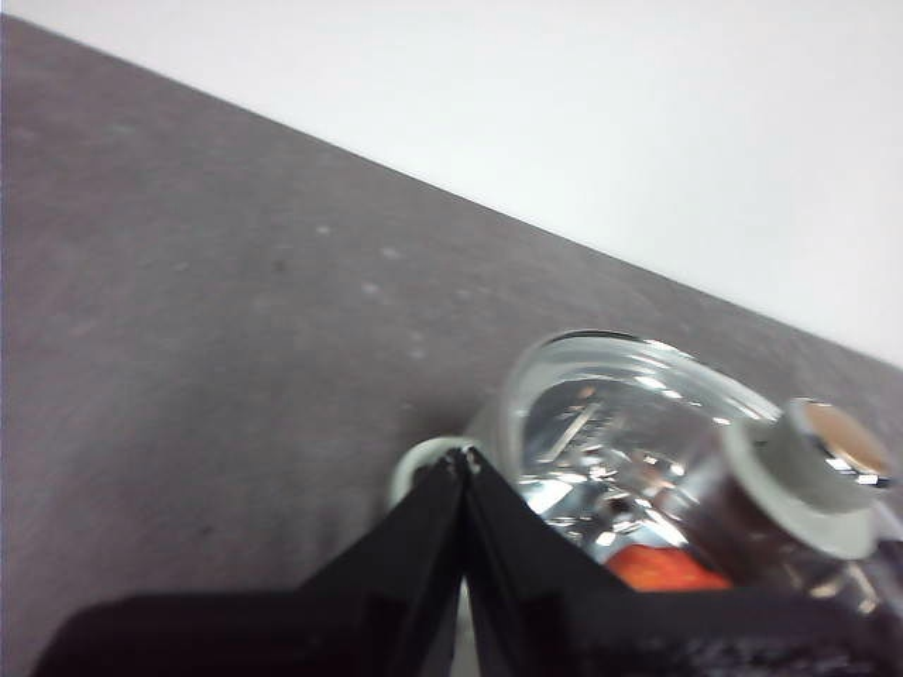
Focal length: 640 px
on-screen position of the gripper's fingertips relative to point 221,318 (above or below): below
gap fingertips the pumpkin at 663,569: 18 cm
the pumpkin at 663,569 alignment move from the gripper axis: right: 9 cm, down: 12 cm
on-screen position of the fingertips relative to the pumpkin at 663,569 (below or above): above
